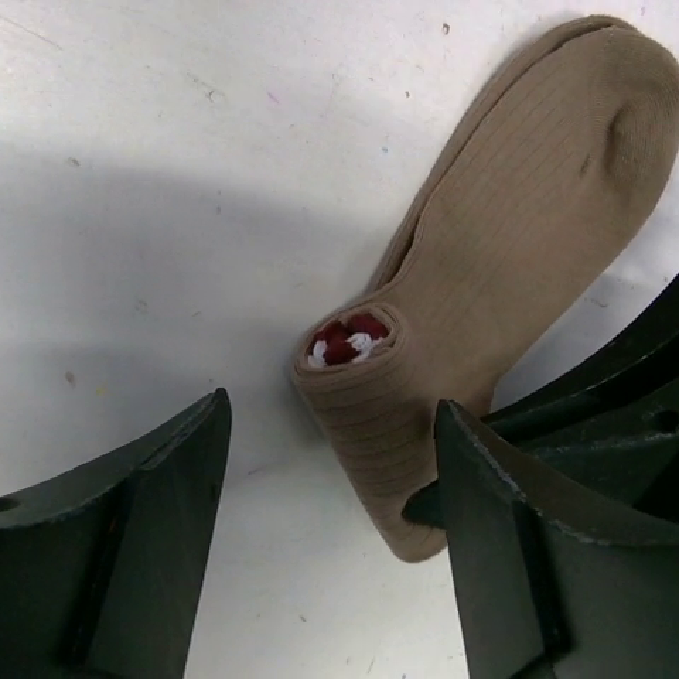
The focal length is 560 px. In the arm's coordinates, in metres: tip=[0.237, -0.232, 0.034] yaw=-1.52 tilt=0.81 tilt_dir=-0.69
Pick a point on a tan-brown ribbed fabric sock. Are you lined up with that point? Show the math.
Tan-brown ribbed fabric sock: at (552, 170)
Spot straight below the gripper: (313, 396)
Gap right in the image ≈ 0.095 m
Gap up in the image ≈ 0.061 m
Image right, in the arm's axes = (cos(yaw), sin(yaw)) = (cos(-1.52), sin(-1.52)) = (0.051, -0.999)
Image up, in the arm's axes = (-sin(yaw), cos(yaw)) = (0.999, 0.051)
Move = gap right · image right + gap up · image up = 0.095 · (0.051, -0.999) + 0.061 · (0.999, 0.051) = (0.066, -0.092) m
Target = tip + move = (0.237, -0.232) + (0.066, -0.092) = (0.303, -0.324) m
Length of the move = √(0.066² + (-0.092)²) = 0.113 m
Lined up (within 0.02 m)? 0.113 ≥ 0.02, so no
